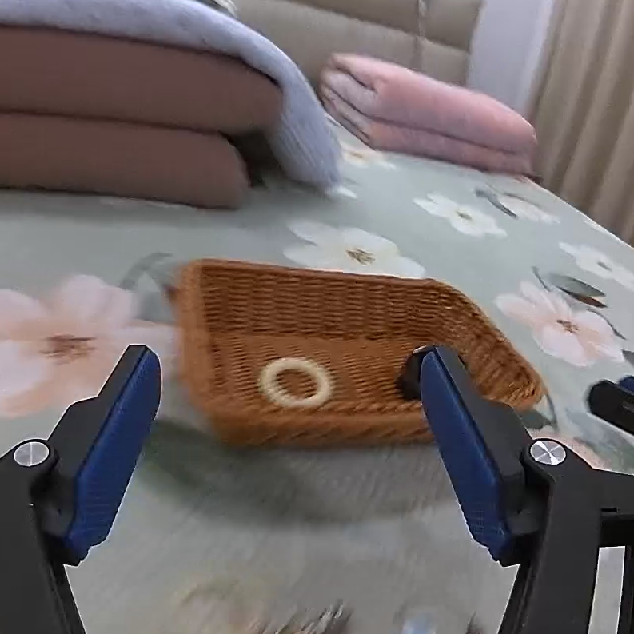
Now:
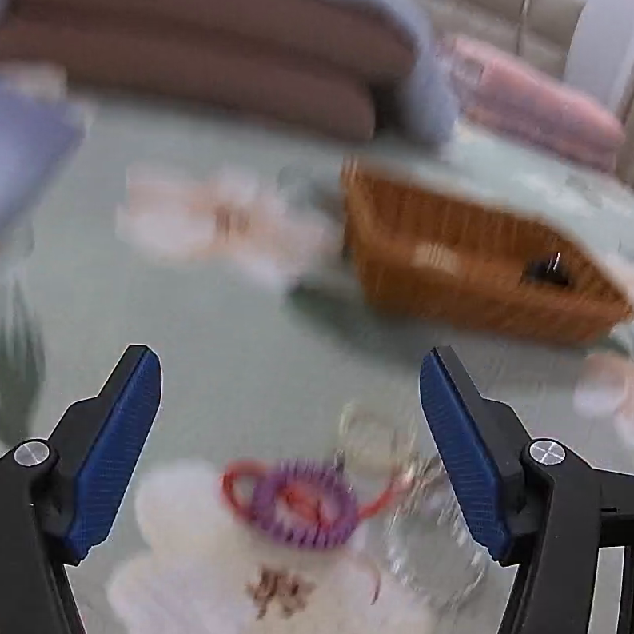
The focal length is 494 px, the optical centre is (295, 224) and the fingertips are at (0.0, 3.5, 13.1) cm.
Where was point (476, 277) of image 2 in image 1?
[340, 392]
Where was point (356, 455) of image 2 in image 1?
out of view
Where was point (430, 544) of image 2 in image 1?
out of view
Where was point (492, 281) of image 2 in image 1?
[358, 396]
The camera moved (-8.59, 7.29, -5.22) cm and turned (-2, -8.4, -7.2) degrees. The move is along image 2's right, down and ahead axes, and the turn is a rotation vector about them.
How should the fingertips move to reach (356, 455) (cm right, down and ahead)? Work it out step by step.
Match in image 1: out of view, so can't triangulate
Estimated depth: about 25.2 cm
Right of the camera: about 3.4 cm
Down from the camera: about 12.8 cm
From the fingertips = (right, down, depth) - fingertips = (3.4, 12.8, 25.2) - (0.0, 3.5, 13.1) = (3.4, 9.3, 12.1) cm
Would the fingertips close on that exact spot? no
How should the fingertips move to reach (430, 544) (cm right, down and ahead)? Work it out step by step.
Match in image 1: out of view, so can't triangulate
Estimated depth: about 21.1 cm
Right of the camera: about 7.1 cm
Down from the camera: about 16.7 cm
From the fingertips = (right, down, depth) - fingertips = (7.1, 16.7, 21.1) - (0.0, 3.5, 13.1) = (7.1, 13.2, 8.0) cm
Would the fingertips close on that exact spot? no
